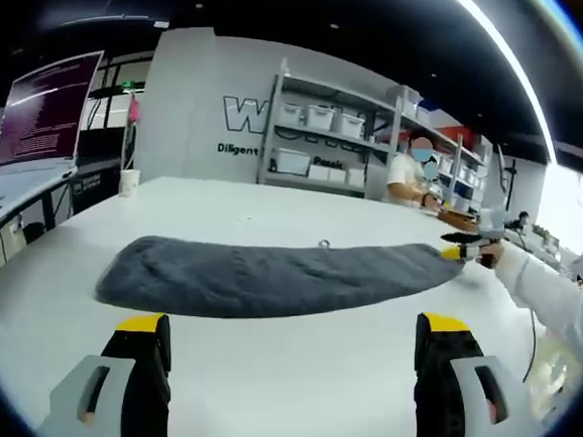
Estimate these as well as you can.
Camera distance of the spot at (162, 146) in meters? 2.25 meters
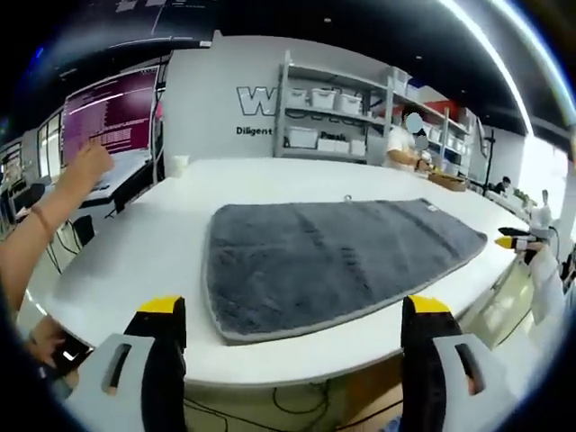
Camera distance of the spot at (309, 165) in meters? 1.06 meters
